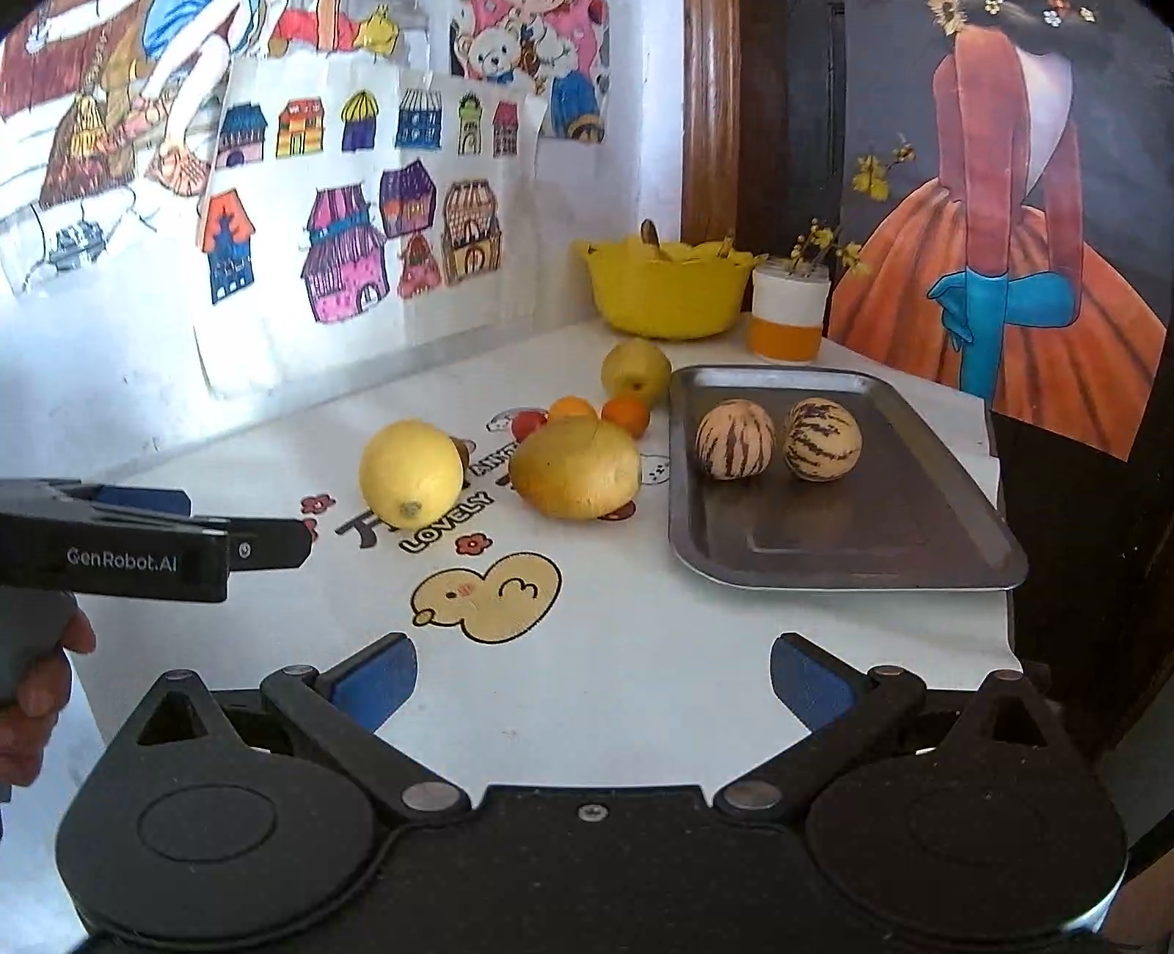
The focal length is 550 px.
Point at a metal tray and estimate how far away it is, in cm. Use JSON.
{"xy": [907, 521], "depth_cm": 28.3}
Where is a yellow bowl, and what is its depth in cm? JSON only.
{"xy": [682, 296], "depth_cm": 52.3}
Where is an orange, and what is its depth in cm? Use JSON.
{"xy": [637, 415], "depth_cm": 36.5}
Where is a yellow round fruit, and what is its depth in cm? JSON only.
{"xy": [409, 468], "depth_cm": 25.3}
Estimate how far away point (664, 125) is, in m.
0.596
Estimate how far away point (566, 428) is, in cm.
27.3
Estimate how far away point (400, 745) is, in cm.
17.1
